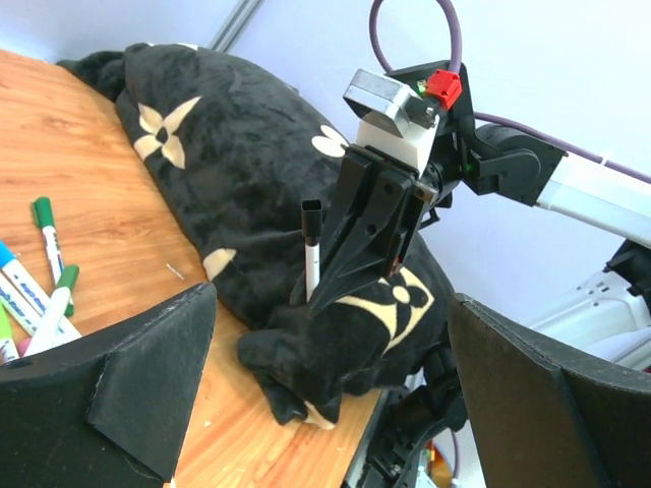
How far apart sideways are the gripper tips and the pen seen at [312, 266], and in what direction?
Left 1.5 cm

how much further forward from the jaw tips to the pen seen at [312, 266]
8.8 cm

